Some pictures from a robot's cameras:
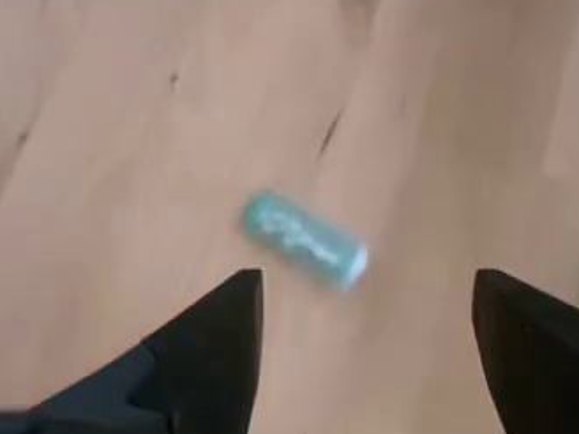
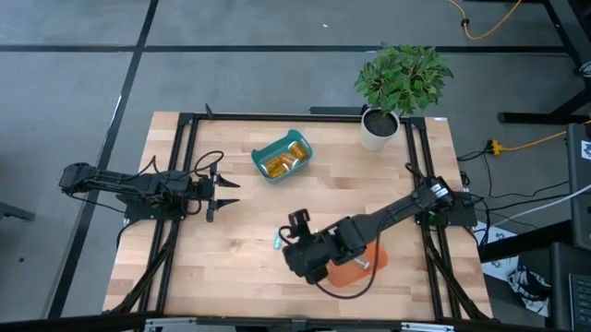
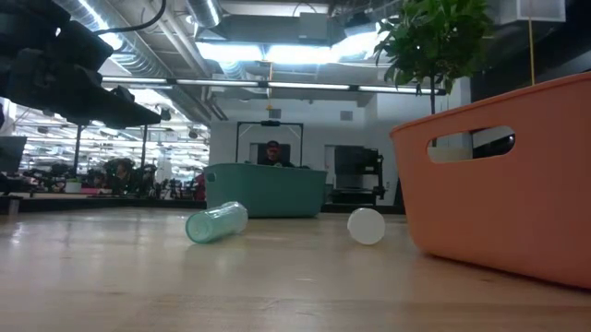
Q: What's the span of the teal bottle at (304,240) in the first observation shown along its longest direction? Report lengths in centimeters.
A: My estimate is 7.4 centimeters.
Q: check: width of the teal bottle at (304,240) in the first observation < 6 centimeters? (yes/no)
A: Yes
